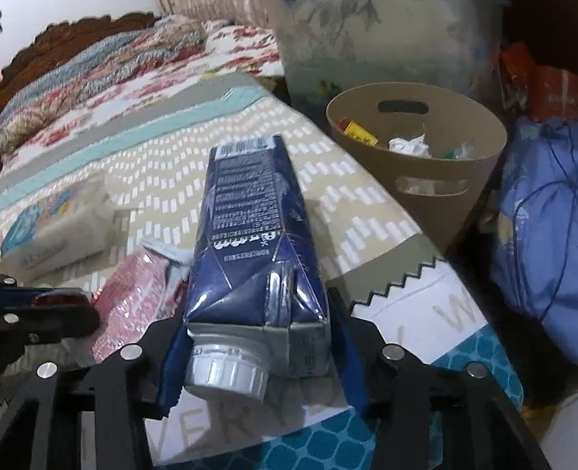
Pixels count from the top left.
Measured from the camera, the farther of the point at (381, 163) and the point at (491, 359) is the point at (381, 163).
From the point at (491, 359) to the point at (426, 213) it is 21.0 cm.
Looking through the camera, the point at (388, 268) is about 14.5 cm away.
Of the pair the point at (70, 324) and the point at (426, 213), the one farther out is the point at (426, 213).
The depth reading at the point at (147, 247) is 15.3 cm.
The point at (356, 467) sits 8.3 cm from the camera.
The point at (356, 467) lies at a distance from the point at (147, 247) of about 15.1 cm.
